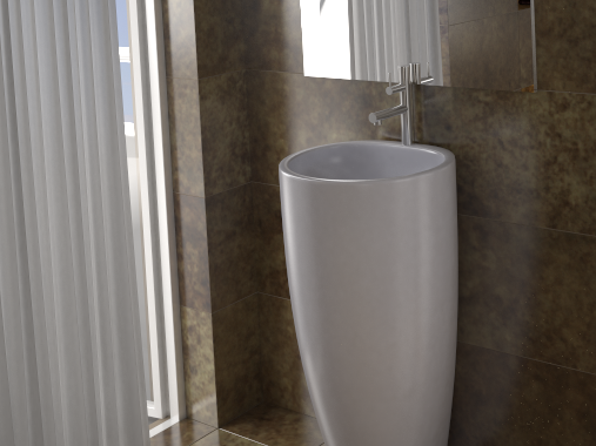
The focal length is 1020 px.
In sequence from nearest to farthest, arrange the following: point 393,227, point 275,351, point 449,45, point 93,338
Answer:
point 393,227 → point 449,45 → point 93,338 → point 275,351

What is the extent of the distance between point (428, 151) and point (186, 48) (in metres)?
0.82

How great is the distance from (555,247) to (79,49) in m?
1.33

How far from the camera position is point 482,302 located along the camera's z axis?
2830 millimetres

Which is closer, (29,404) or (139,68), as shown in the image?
(29,404)

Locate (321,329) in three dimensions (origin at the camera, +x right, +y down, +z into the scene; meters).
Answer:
(0.06, 0.25, 2.64)

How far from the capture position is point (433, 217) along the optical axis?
2543 millimetres

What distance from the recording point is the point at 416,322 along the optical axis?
8.52ft

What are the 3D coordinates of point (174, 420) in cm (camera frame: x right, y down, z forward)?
(-37, 59, 343)

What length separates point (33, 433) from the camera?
276 cm

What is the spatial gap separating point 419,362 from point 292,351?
78cm

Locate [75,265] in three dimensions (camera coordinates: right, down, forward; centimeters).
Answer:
(-57, 10, 278)

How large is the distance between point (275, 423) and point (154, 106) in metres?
1.04

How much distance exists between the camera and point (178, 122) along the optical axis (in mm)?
3150

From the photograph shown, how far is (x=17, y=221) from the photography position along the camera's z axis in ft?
8.61

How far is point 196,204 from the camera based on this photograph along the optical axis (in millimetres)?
3182

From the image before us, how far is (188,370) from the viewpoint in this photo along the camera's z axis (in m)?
3.39

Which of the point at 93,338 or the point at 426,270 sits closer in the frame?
the point at 426,270

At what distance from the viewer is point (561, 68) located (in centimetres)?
248

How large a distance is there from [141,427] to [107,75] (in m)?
0.97

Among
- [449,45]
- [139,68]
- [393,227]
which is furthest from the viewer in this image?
[139,68]

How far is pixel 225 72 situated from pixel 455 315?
3.33ft

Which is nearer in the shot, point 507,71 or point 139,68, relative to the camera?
point 507,71
